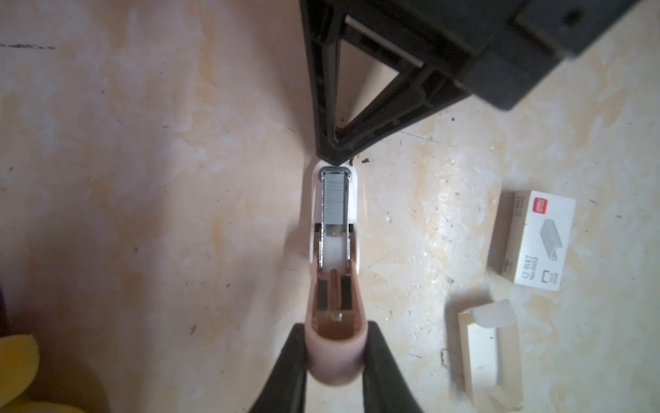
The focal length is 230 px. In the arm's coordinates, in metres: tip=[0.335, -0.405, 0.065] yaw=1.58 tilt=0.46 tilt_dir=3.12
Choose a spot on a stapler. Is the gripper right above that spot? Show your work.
Stapler: pixel (333, 257)
Going straight down, the gripper lands at: (333, 339)
Gap right in the image ≈ 0.001 m
Gap up in the image ≈ 0.023 m
Image right, in the arm's axes = (cos(yaw), sin(yaw)) = (cos(1.58), sin(1.58)) = (-0.009, 1.000)
Image up, in the arm's axes = (-sin(yaw), cos(yaw)) = (-1.000, -0.009)
Move = gap right * image right + gap up * image up = 0.001 * (-0.009, 1.000) + 0.023 * (-1.000, -0.009) = (-0.023, 0.001) m
Goal = tip + move = (0.335, -0.405) + (-0.023, 0.001) = (0.312, -0.404) m
Length of the move = sqrt((-0.023)^2 + 0.001^2) = 0.023 m
Lined up (within 0.02 m)? 0.023 >= 0.02, so no
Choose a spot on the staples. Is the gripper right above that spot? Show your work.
Staples: pixel (336, 194)
Going straight down, the gripper lands at: (333, 339)
Gap right in the image ≈ 0.004 m
Gap up in the image ≈ 0.055 m
Image right, in the arm's axes = (cos(yaw), sin(yaw)) = (cos(1.58), sin(1.58)) = (-0.009, 1.000)
Image up, in the arm's axes = (-sin(yaw), cos(yaw)) = (-1.000, -0.009)
Move = gap right * image right + gap up * image up = 0.004 * (-0.009, 1.000) + 0.055 * (-1.000, -0.009) = (-0.055, 0.004) m
Goal = tip + move = (0.335, -0.405) + (-0.055, 0.004) = (0.280, -0.401) m
Length of the move = sqrt((-0.055)^2 + 0.004^2) = 0.055 m
Lined up (within 0.02 m)? 0.055 >= 0.02, so no
